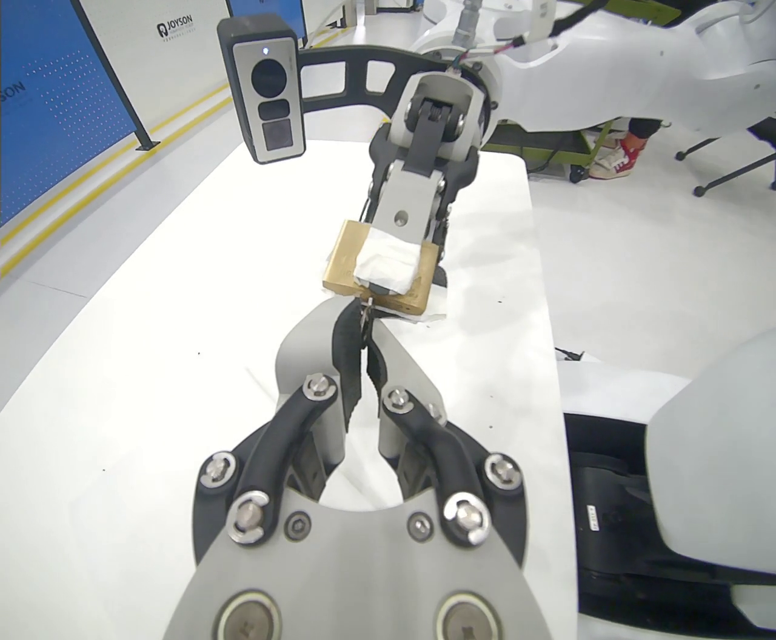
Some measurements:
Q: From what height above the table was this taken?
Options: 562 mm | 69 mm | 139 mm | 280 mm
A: 280 mm
